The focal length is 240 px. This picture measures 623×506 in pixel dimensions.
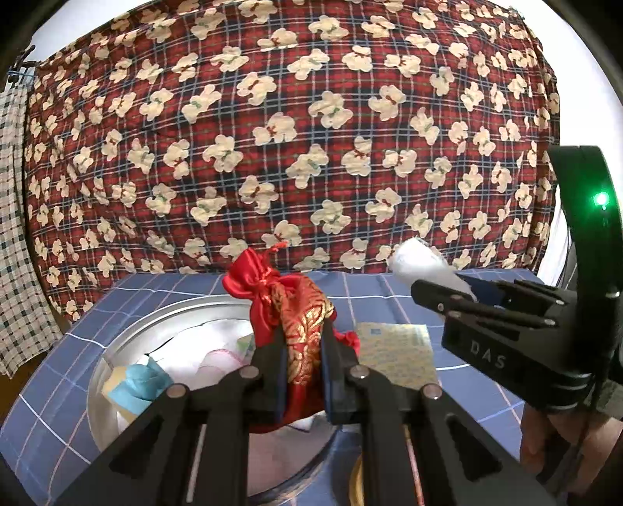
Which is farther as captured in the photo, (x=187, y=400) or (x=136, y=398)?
(x=136, y=398)

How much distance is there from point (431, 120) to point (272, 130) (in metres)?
0.318

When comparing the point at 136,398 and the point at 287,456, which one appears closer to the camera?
the point at 136,398

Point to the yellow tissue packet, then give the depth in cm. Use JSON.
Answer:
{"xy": [397, 354], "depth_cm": 22.2}

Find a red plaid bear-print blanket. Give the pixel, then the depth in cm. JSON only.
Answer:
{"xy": [292, 136], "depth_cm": 37.0}

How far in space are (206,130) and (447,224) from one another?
544 millimetres

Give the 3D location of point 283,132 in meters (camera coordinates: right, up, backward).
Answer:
(-0.038, 0.234, -0.367)

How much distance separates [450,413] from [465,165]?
0.552 meters

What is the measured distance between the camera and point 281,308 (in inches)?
4.54

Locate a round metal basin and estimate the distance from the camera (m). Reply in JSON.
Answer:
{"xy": [156, 323], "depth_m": 0.270}

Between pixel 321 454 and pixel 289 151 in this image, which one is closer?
pixel 321 454

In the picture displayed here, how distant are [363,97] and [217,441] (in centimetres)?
47.1

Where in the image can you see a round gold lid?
(356,483)

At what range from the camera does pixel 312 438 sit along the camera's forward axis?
173mm

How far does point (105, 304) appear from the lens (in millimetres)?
375

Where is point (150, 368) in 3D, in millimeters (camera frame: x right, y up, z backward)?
(-130, -87, -157)

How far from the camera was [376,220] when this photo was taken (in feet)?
1.511

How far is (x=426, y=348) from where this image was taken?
0.744 feet

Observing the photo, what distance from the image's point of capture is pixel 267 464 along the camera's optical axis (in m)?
0.140

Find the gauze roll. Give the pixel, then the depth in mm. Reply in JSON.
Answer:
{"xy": [421, 265], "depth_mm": 168}

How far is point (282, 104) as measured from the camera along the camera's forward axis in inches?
13.52

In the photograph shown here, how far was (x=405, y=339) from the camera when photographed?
9.56 inches
